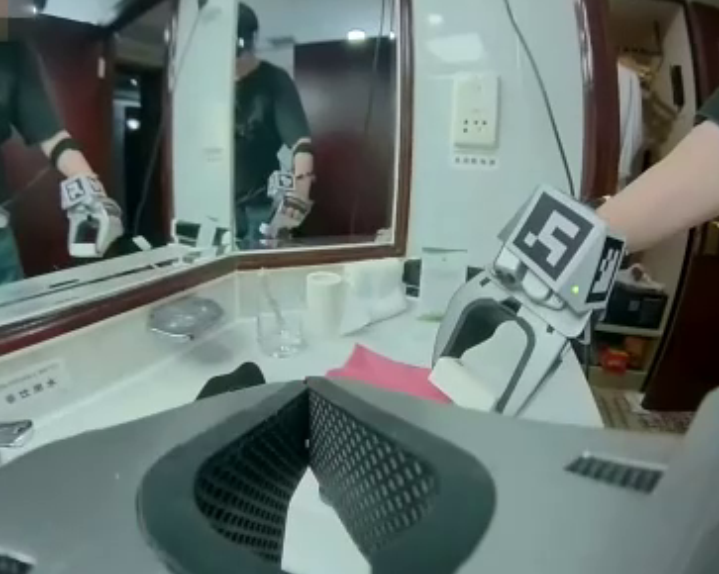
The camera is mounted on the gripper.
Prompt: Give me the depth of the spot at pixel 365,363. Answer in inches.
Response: Around 17.7 in.

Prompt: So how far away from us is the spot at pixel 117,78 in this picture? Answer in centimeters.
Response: Around 99.9 cm.

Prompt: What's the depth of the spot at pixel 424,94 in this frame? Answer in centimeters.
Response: Around 55.7 cm.

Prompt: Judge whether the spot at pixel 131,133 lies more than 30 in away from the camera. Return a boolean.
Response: True

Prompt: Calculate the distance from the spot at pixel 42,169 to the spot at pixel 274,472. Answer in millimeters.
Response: Around 1669 mm.

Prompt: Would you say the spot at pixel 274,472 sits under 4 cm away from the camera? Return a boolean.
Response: False

